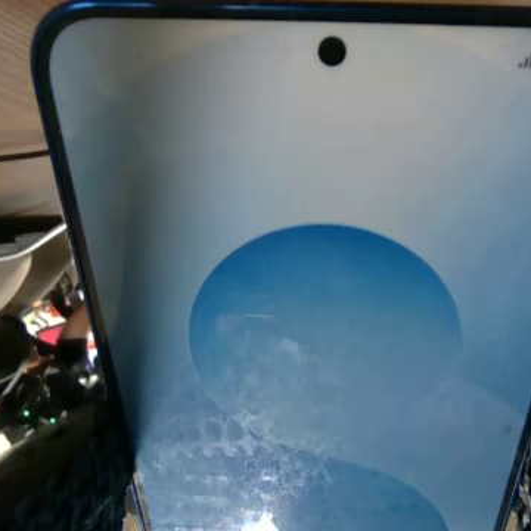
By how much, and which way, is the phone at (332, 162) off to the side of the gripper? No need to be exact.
2 mm right
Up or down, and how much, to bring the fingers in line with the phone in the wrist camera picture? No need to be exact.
57 mm up
